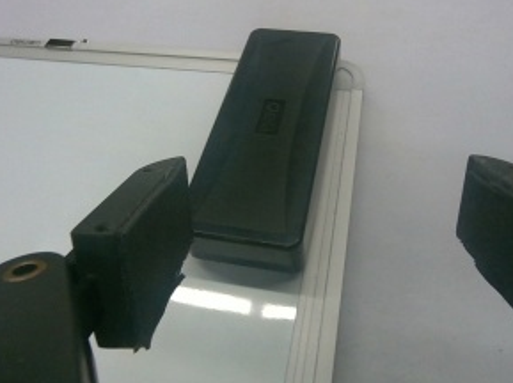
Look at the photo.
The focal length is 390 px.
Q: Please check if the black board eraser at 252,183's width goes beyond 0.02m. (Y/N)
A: Y
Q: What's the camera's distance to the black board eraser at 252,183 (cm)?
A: about 16cm
